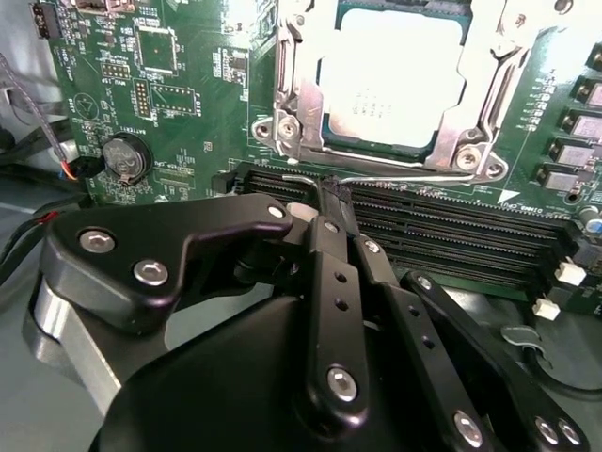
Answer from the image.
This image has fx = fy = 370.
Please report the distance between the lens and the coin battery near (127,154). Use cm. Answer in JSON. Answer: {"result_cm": 17.1}
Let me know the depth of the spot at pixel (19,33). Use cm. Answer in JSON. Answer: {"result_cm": 17.1}
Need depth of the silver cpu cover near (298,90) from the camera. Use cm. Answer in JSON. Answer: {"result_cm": 13.8}
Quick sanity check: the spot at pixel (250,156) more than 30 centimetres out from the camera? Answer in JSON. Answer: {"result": false}
